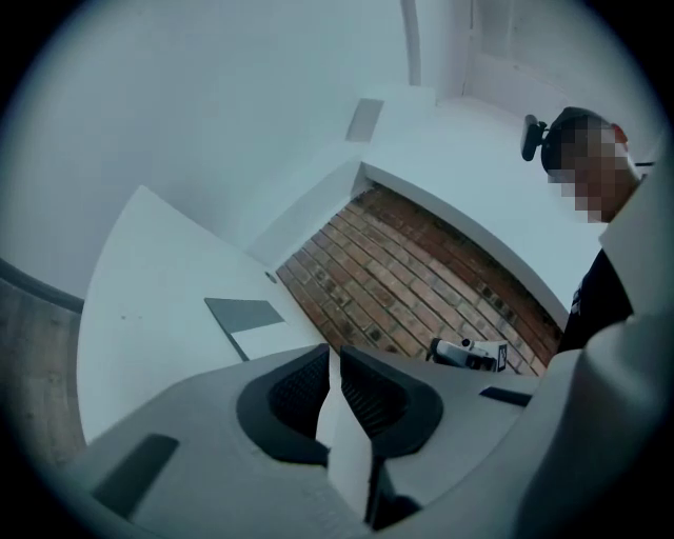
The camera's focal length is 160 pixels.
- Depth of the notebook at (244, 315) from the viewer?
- The notebook at (244, 315) sits about 282 mm away.
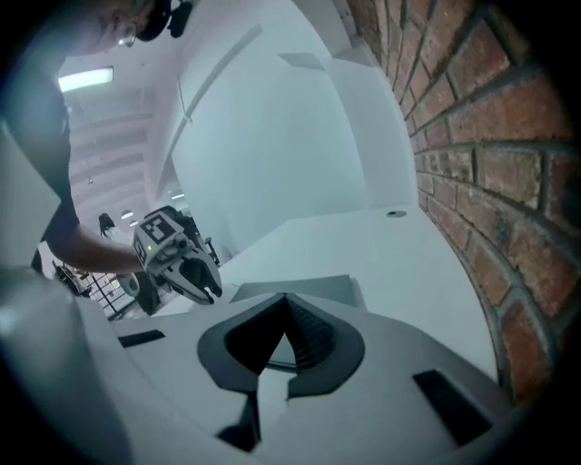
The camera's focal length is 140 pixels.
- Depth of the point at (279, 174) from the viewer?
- The point at (279, 174) sits about 773 mm away.
